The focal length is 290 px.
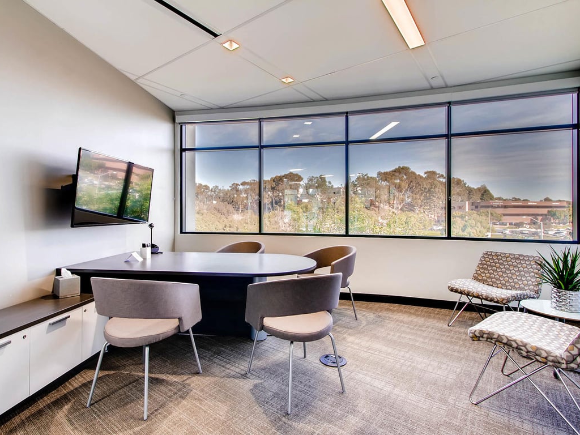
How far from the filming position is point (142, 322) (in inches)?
88.5

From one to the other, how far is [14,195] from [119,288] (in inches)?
56.1

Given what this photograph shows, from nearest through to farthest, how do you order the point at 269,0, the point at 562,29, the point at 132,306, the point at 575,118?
1. the point at 132,306
2. the point at 269,0
3. the point at 562,29
4. the point at 575,118

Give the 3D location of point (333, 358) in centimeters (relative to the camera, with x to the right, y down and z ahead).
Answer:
(41, 133, 277)

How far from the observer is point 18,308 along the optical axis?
2.29m

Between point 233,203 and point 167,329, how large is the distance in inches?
127

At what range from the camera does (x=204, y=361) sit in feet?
8.78

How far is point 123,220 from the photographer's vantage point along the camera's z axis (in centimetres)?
345

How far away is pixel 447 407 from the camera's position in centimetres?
210

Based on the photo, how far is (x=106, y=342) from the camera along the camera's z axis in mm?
2239

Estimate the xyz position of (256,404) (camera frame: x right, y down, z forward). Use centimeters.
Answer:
(-24, 134, 210)

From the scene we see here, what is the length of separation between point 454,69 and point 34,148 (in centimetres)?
462

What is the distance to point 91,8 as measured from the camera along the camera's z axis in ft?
8.17

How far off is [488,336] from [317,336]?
3.96 feet

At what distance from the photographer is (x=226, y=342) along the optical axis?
3.06 metres

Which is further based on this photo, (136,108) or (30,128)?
(136,108)

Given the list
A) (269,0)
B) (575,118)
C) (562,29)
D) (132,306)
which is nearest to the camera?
(132,306)

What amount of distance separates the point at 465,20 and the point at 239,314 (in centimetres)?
358

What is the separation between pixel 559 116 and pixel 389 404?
166 inches

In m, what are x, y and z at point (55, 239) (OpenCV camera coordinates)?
(-2.28, 0.22, 2.79)

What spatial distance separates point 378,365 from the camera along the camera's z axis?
266 centimetres

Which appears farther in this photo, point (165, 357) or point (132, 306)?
point (165, 357)
